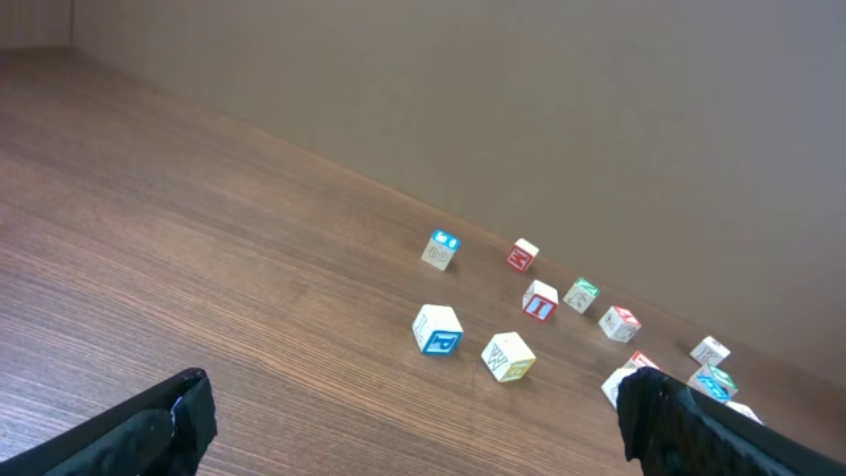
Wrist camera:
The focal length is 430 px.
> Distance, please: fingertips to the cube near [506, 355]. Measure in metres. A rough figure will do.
0.29 metres
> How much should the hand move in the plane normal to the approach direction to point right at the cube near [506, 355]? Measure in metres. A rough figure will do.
right by 0.07 metres, down by 0.18 metres
